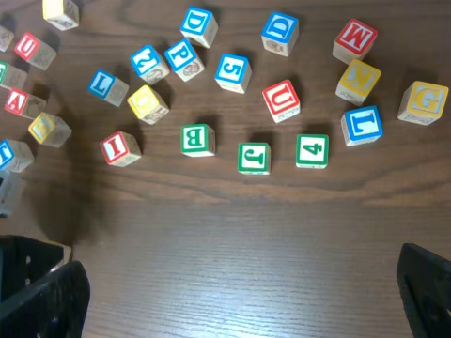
In a sideways sweep starting at the far left edge of the camera view, does the gripper line up with the yellow cube at <358, 81> before or after its current spot?
A) after
B) before
Answer:
A)
Suppose the camera faces due south. Is the yellow cube at <358, 81> on the west or east side of the fish-picture cube at <280, 32>?
A) east
B) west
Answer:
B)
